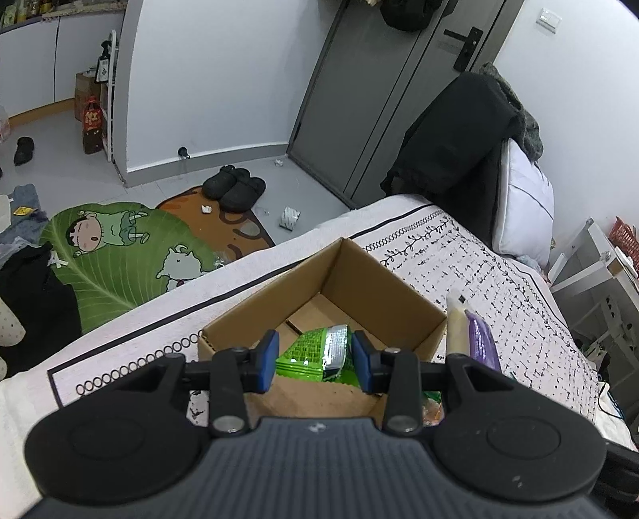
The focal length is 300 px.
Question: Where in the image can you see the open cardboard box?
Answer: 383,292

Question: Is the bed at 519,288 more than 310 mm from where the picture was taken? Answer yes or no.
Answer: yes

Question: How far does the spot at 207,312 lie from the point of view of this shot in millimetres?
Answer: 313 mm

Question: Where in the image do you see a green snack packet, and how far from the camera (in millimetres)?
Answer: 316,353, 143 mm

